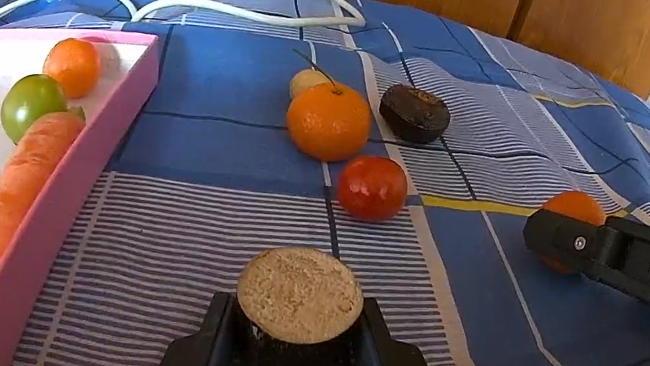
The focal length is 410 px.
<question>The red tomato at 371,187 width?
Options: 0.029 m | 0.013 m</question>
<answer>0.029 m</answer>
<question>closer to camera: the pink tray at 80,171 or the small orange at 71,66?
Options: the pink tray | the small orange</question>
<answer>the pink tray</answer>
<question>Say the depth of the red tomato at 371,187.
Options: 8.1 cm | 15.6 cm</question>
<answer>15.6 cm</answer>
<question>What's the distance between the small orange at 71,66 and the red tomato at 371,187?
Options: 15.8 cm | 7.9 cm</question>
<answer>15.8 cm</answer>
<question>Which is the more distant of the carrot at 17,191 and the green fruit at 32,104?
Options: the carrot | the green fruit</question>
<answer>the green fruit</answer>
